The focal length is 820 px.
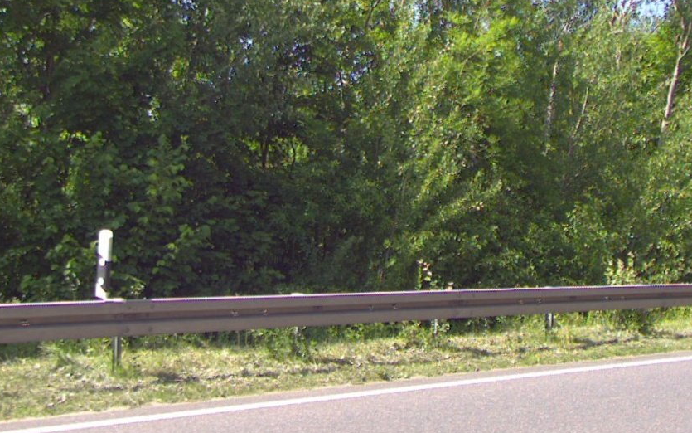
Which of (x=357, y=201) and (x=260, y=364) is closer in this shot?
(x=260, y=364)

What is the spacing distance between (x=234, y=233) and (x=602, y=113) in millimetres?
9845

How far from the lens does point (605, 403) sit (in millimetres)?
7220

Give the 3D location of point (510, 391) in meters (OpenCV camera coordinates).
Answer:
(1.43, 1.49, 7.48)

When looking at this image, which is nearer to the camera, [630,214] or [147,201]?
[147,201]

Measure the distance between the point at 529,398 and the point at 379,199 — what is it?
225 inches

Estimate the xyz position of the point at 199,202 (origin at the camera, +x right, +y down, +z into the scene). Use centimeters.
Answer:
(-204, -18, 1116)

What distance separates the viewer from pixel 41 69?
11866 millimetres

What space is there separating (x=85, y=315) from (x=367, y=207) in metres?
6.50

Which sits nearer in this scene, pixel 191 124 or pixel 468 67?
pixel 191 124

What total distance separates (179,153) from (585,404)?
19.6 ft

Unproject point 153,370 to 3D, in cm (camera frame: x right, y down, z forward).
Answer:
(-173, 133, 716)

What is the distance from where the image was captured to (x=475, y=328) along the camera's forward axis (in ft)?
38.5

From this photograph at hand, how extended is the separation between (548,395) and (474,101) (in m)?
7.81

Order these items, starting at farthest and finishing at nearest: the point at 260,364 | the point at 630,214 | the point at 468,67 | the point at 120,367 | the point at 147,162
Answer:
the point at 630,214 → the point at 468,67 → the point at 147,162 → the point at 260,364 → the point at 120,367

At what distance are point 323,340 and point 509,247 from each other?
5.72 meters

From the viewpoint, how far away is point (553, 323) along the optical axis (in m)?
12.0

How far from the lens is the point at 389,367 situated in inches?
320

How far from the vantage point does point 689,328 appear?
1217 centimetres

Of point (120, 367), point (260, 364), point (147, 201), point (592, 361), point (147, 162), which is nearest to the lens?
point (120, 367)

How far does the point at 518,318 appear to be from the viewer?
42.9 feet

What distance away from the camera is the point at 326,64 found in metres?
13.5

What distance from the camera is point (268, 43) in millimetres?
11520
